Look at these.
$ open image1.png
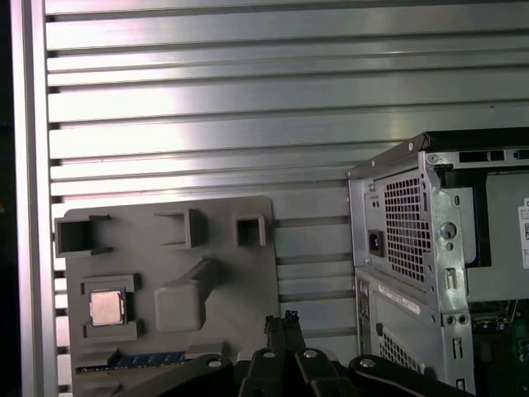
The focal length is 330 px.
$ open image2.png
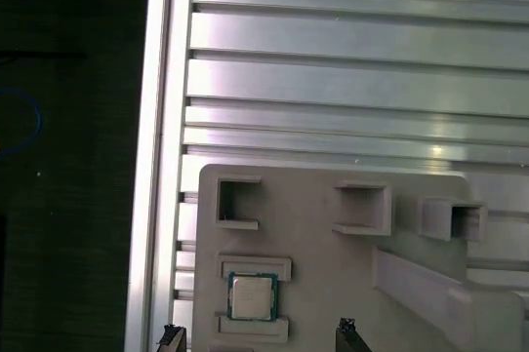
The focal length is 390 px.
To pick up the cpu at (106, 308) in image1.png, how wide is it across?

about 1.4 inches

